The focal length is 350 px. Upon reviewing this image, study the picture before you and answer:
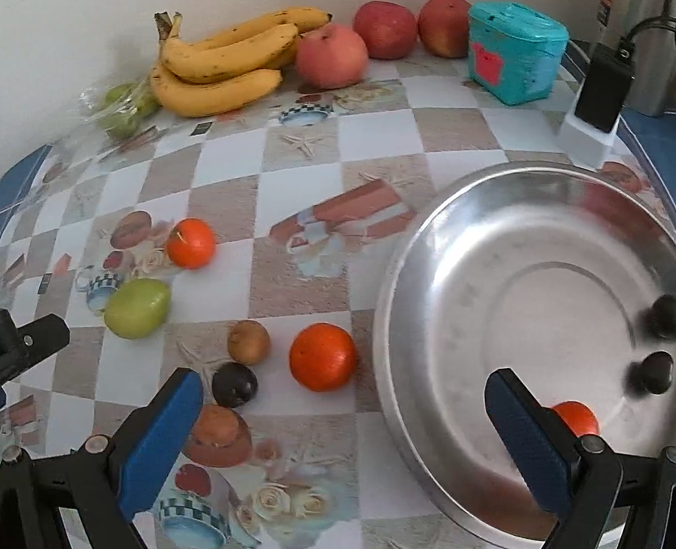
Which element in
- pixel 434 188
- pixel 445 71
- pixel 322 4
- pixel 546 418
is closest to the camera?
pixel 546 418

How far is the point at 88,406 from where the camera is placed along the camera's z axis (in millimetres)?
203

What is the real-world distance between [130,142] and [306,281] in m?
0.32

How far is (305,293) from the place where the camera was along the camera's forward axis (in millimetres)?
218

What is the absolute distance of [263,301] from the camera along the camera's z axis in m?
0.22

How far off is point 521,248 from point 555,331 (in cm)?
6.0

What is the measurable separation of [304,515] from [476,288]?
0.550ft

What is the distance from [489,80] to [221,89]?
0.27 metres

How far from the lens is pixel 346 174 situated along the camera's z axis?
0.840 feet

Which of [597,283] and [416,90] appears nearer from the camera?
[597,283]

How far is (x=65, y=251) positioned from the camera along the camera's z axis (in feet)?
0.94

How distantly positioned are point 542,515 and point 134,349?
0.28 m

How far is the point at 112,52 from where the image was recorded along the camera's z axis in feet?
1.17

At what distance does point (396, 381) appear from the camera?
0.508 feet

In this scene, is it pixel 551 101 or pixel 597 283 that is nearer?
pixel 597 283

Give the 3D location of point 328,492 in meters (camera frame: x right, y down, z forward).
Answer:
(-0.006, 0.118, 0.159)

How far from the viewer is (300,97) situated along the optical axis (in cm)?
32.1

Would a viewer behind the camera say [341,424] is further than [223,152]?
No

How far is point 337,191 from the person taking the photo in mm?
250

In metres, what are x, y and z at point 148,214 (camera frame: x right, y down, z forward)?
(-0.174, -0.055, 0.279)

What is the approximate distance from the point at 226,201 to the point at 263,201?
34mm

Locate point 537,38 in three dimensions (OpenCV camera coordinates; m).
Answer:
(0.166, -0.198, 0.201)

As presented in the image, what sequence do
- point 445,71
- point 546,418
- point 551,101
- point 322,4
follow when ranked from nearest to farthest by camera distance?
point 546,418 < point 551,101 < point 445,71 < point 322,4
